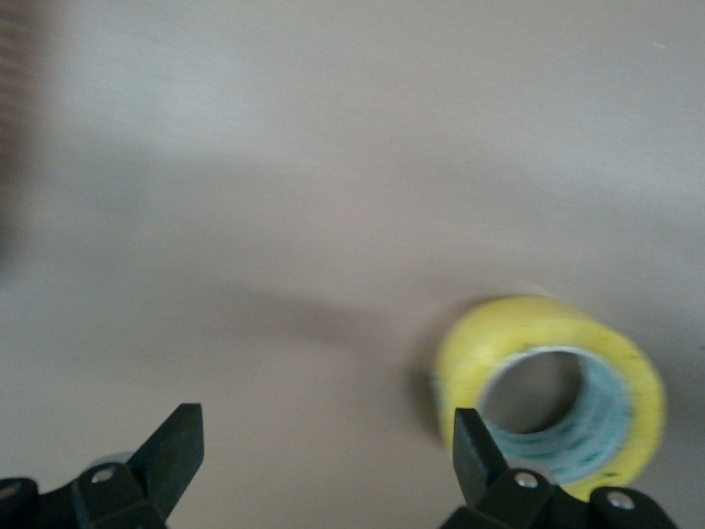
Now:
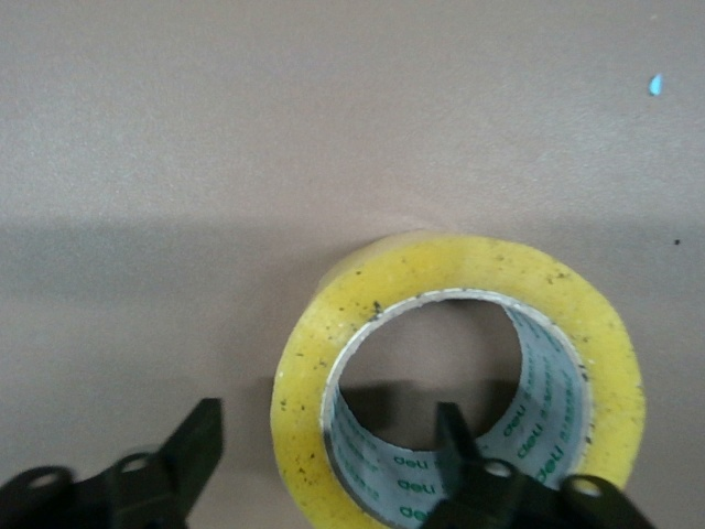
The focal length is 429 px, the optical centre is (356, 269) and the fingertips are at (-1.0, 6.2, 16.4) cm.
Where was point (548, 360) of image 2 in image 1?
[604, 397]
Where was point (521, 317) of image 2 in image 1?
[596, 368]
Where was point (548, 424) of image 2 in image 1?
[593, 435]
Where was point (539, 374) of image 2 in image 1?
[595, 404]
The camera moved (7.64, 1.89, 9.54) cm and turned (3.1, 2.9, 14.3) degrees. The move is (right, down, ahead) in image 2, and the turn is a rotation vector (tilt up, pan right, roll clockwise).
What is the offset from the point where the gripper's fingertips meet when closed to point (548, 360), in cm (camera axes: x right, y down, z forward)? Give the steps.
Match in image 1: (604, 397)
Lens distortion: too large to triangulate
Depth by eye: about 14.6 cm
Right of the camera = (x - centre x) * depth / focal length = (548 - 356) * 14.6 / 429 = 6.5 cm
Down from the camera = (y - centre y) * depth / focal length = (360 - 269) * 14.6 / 429 = 3.1 cm
Offset = (right, down, depth) - fingertips = (6.5, 3.1, 14.6) - (-1.0, 6.2, 16.4) = (7.5, -3.1, -1.8) cm
Between the fingers? no
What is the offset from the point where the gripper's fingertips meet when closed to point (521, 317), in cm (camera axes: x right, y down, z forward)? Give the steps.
Match in image 1: (596, 368)
Lens distortion: small
Without the rotation = (596, 368) rotated by (-3.1, -2.9, -14.3) degrees = (590, 330)
Disparity in x = 590 - 521 = 69 px
Pixels from centre = 590 - 356 = 234 px
Depth = (focal length * move right - pixels from centre * move ahead) / disparity = (429 * 7.64 - 234 * 9.54) / 69 = (3277.56 - 2232.36) / 69 = 1045.2 / 69 = 15.1 cm
Right of the camera = (x - centre x) * depth / focal length = (521 - 356) * 15.1 / 429 = 5.8 cm
Down from the camera = (y - centre y) * depth / focal length = (317 - 269) * 15.1 / 429 = 1.7 cm
Offset = (right, down, depth) - fingertips = (5.8, 1.7, 15.1) - (-1.0, 6.2, 16.4) = (6.8, -4.5, -1.3) cm
Between the fingers? no
